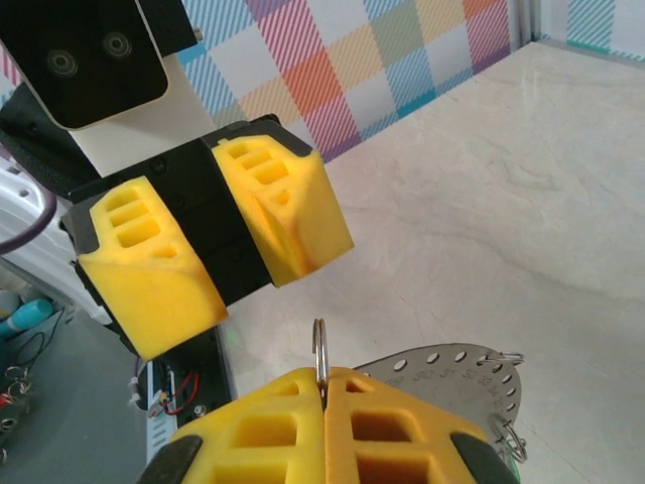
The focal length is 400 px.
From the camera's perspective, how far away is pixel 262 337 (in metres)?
0.518

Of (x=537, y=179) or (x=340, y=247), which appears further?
(x=537, y=179)

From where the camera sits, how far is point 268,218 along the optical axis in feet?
0.353

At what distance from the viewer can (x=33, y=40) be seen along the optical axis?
12.3 centimetres

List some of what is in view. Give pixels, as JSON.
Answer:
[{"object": "keyring", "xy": [502, 358]}, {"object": "small wire split ring", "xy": [320, 349]}]

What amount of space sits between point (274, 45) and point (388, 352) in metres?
0.507

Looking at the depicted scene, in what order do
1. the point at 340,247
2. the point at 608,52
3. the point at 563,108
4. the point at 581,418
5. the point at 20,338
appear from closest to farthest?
the point at 340,247
the point at 581,418
the point at 563,108
the point at 608,52
the point at 20,338

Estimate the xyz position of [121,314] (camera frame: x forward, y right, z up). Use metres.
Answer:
(0.099, -0.050, -0.018)

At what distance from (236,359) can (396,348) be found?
0.210 metres

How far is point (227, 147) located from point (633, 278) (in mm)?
422

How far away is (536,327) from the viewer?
0.387 meters

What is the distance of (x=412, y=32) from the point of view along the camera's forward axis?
70.4cm

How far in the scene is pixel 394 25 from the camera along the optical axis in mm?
685

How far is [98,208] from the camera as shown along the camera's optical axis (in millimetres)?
121

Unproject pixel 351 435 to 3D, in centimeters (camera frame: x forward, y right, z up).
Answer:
(6.4, 0.5, -3.1)

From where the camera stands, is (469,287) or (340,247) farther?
(469,287)

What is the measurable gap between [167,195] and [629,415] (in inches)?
14.95

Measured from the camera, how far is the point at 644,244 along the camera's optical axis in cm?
39.8
